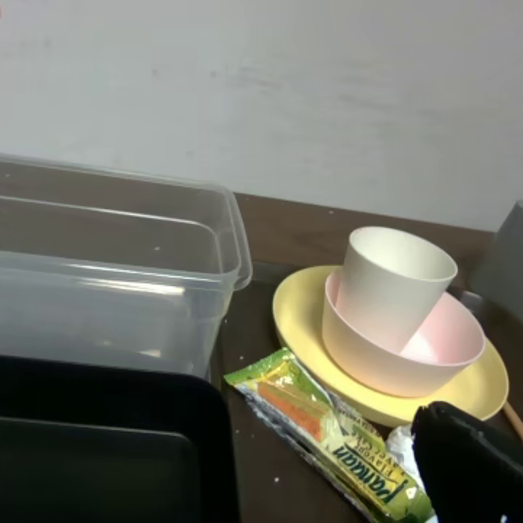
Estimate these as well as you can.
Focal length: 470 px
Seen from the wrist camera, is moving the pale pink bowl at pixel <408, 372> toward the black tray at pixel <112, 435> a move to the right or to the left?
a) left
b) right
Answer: a
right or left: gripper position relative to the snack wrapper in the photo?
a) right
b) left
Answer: b
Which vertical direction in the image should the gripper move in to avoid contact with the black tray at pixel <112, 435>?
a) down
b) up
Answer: b
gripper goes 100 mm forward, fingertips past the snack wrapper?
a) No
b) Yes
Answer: a
